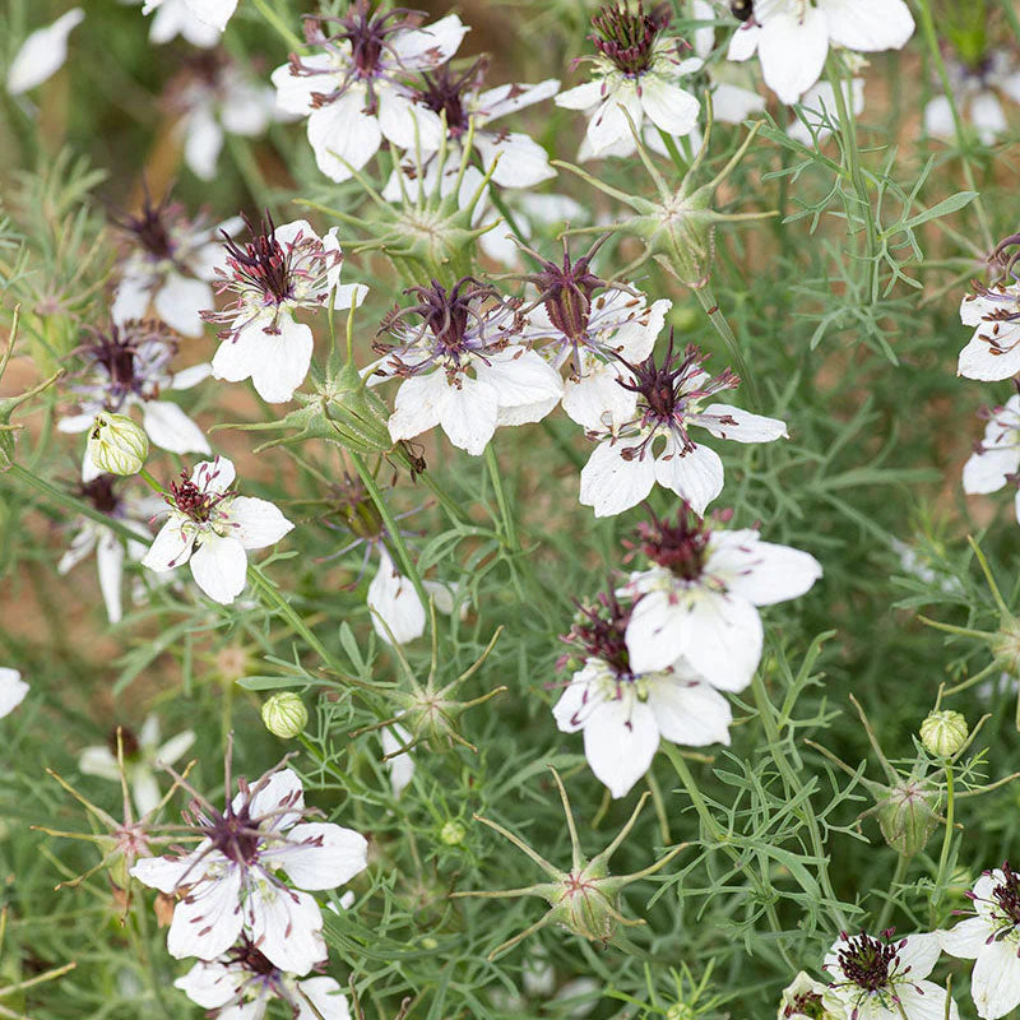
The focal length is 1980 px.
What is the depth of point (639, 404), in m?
0.345
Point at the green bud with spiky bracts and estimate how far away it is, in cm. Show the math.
Pixel: (579, 884)
Edges: (454, 896), (684, 845)
Apparent size = sqrt((684 - 454)^2 + (896 - 845)^2) = 236 px
Real size ≈ 3.8 cm
Depth = focal length * real size / apparent size = 1980 * 3.8 / 236 = 31.9 cm
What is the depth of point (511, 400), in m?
0.336
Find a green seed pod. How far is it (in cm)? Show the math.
Pixel: (909, 815)
Edges: (902, 854), (916, 778)
Apparent size = sqrt((916 - 902)^2 + (854 - 778)^2) = 77 px
Real size ≈ 1.3 cm
Depth = focal length * real size / apparent size = 1980 * 1.3 / 77 = 33.4 cm
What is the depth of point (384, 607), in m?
0.393
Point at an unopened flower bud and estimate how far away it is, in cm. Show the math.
Pixel: (117, 444)
Edges: (94, 420), (140, 469)
Apparent size = sqrt((140 - 94)^2 + (469 - 420)^2) = 67 px
Real size ≈ 1.2 cm
Depth = focal length * real size / apparent size = 1980 * 1.2 / 67 = 35.5 cm
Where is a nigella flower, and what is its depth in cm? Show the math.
Pixel: (254, 877)
Edges: (167, 933), (338, 826)
Apparent size = sqrt((338 - 167)^2 + (933 - 826)^2) = 202 px
Real size ≈ 3.4 cm
Depth = focal length * real size / apparent size = 1980 * 3.4 / 202 = 33.3 cm
